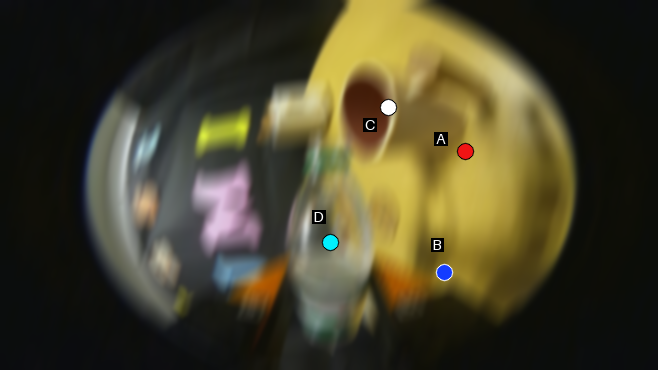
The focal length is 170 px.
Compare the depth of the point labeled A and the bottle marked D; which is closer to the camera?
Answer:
bottle marked D
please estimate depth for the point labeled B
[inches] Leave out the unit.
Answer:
7
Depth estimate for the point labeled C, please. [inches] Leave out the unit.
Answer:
6
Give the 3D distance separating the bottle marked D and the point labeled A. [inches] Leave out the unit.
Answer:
6
